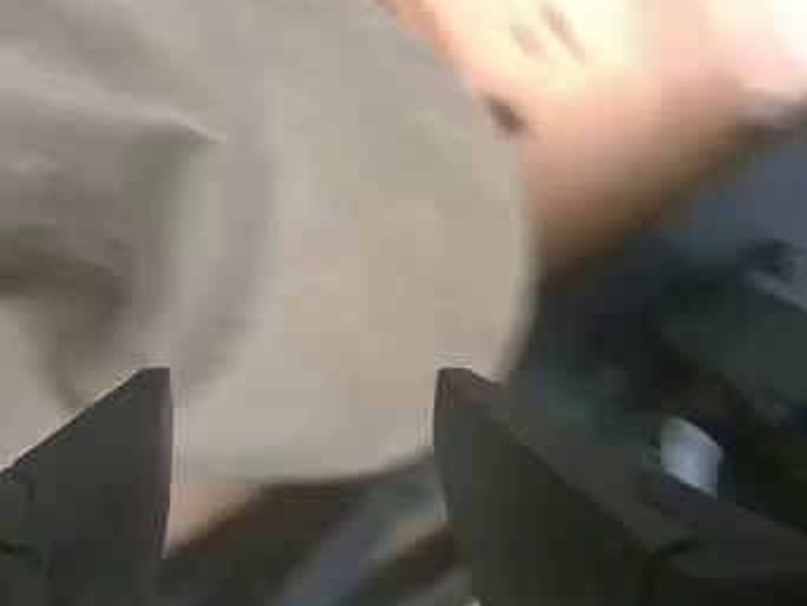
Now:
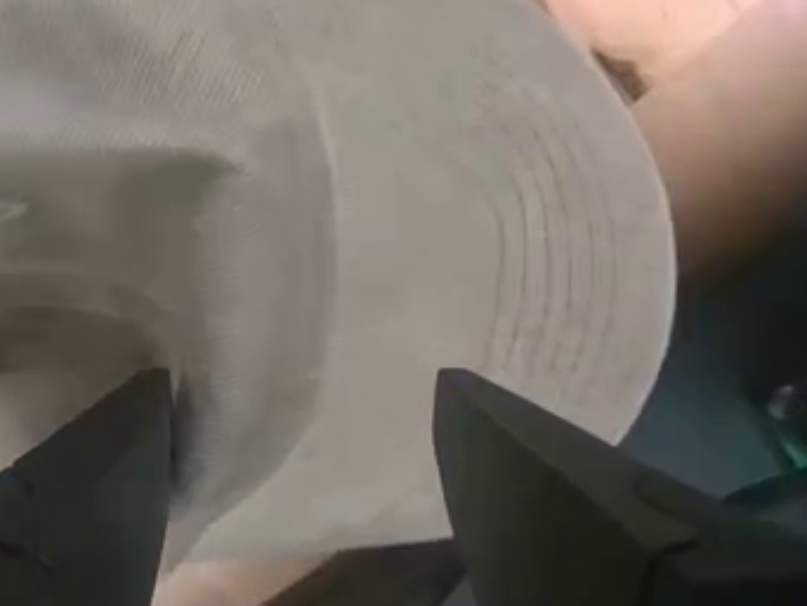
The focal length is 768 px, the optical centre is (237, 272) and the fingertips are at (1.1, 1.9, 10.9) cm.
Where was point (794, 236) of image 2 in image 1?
[618, 253]
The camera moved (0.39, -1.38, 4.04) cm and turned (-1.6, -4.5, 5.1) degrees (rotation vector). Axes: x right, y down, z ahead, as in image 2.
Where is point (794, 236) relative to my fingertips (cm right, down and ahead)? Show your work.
Match in image 1: (618, 253)
Lens distortion: small
Corrected for the turn = (618, 253) rotated by (1.6, 4.5, -5.1) degrees = (693, 192)
Disparity in x = 693 - 794 = -101 px
Pixels from centre = 693 - 237 = 456 px
Depth = (focal length × move right - pixels from centre × move ahead) / disparity = (768 × 0.39 - 456 × 4.04) / (-101) = (299.52 - 1842.24) / (-101) = -1542.72 / (-101) = 15.3 cm
Right of the camera ≈ 11.3 cm
Down from the camera ≈ -0.7 cm
Offset = (right, down, depth) - fingertips = (11.3, -0.7, 15.3) - (1.1, 1.9, 10.9) = (10.2, -2.6, 4.4) cm
Between the fingers? no
